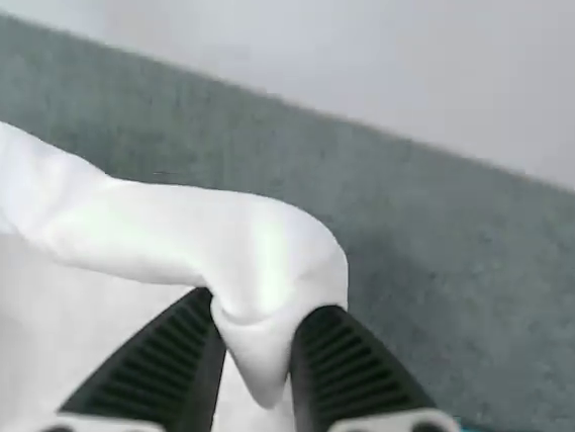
**Question:** Check the photo: how much farther is pixel (x=148, y=44) than pixel (x=183, y=330) (centimetres)?
**Answer:** 34.3 cm

**Question:** How far is pixel (x=265, y=47) from me, looking through this camera (centimetres)?
**Answer:** 42.7 cm

**Question:** How far from the camera would you say pixel (x=422, y=58) is (centimetres)?
**Answer:** 40.8 cm

**Question:** Need depth of pixel (x=355, y=284) from the camera. Report lengths in centimetres.
**Answer:** 41.0 cm

**Question:** Can you tell how far pixel (x=571, y=334) is from the camera (centimetres)?
**Answer:** 43.9 cm

**Question:** Give me the depth of pixel (x=385, y=52). Report lengths in centimetres.
**Answer:** 41.0 cm

**Question:** Taking depth into account, what's the distance between pixel (x=422, y=58) and pixel (x=571, y=334) (centimetres)?
**Answer:** 29.9 cm

